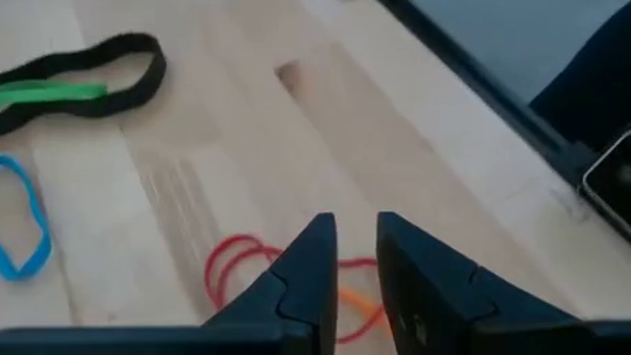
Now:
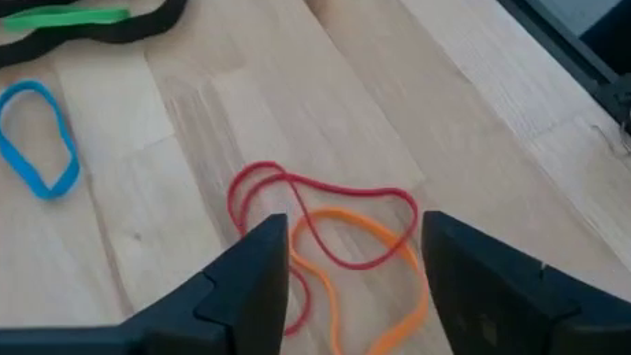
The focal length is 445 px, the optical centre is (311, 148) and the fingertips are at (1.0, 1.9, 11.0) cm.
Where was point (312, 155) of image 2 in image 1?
[288, 227]
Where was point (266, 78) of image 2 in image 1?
[240, 150]
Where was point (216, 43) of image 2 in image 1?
[192, 116]
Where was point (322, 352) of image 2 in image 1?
out of view
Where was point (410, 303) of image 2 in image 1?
out of view
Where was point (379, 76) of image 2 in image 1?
[351, 147]
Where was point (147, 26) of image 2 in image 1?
[123, 101]
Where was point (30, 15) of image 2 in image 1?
[5, 90]
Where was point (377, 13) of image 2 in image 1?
[346, 86]
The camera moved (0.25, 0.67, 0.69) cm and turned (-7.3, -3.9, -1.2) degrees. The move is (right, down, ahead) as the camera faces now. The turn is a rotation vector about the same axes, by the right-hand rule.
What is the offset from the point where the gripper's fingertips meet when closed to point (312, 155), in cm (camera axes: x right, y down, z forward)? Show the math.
Match in image 1: (288, 227)
Lens distortion: small
Without the rotation = (288, 227) rotated by (7.3, 3.9, 1.2) degrees = (317, 169)
Disparity in y = 169 − 155 = 14 px
Pixels from centre = 169 − 148 = 21 px
Depth = (focal length × move down − pixels from centre × move ahead) / disparity = (445 × 0.67 − 21 × 0.69) / 14 = (298.15 − 14.49) / 14 = 283.66 / 14 = 20.3 cm
Right of the camera = (x − centre x) × depth / focal length = (312 − 311) × 20.3 / 445 = 0.0 cm
Down from the camera = (y − centre y) × depth / focal length = (155 − 148) × 20.3 / 445 = 0.3 cm
Offset = (right, down, depth) − fingertips = (0.0, 0.3, 20.3) − (1.0, 1.9, 11.0) = (-1.0, -1.6, 9.3) cm
Between the fingers? no
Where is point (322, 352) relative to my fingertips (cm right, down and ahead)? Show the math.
Match in image 1: out of view, so can't triangulate
Depth by eye ≈ 16.6 cm
Right of the camera = (x − centre x) × depth / focal length = (322 − 311) × 16.6 / 445 = 0.4 cm
Down from the camera = (y − centre y) × depth / focal length = (352 − 148) × 16.6 / 445 = 7.6 cm
Offset = (right, down, depth) − fingertips = (0.4, 7.6, 16.6) − (1.0, 1.9, 11.0) = (-0.6, 5.7, 5.6) cm
Between the fingers? no
